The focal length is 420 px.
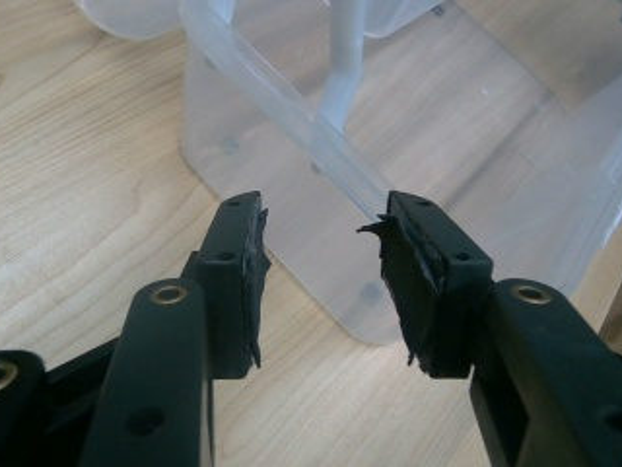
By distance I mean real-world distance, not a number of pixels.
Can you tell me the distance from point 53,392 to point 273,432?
0.496 feet

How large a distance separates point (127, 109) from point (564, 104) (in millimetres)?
360

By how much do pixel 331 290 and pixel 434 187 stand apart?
0.111 meters

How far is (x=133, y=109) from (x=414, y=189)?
18.2 centimetres

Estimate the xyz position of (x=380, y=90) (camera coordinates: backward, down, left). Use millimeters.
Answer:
(-309, -104, -50)

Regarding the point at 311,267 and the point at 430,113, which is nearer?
the point at 311,267

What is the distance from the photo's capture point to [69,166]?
213 millimetres

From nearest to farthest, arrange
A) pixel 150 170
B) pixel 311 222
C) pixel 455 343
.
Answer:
pixel 455 343 → pixel 150 170 → pixel 311 222

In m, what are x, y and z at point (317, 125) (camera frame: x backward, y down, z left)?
(-0.142, -0.036, -0.002)

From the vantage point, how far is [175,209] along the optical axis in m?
0.223

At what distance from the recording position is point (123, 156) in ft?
0.739

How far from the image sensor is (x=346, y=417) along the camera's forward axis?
0.210m

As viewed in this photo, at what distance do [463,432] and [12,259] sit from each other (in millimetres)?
242

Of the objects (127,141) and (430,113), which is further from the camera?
(430,113)

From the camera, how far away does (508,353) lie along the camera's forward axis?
69mm

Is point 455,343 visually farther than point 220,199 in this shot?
No

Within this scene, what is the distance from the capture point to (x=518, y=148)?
334mm

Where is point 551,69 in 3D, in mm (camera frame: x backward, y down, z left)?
(-395, -151, -220)

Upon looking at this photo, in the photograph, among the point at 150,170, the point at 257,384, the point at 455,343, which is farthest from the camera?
the point at 150,170

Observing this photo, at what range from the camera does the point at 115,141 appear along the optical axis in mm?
227

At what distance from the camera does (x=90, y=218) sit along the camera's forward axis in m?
0.206

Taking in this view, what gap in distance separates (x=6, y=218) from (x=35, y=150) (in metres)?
0.040

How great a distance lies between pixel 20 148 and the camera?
208mm
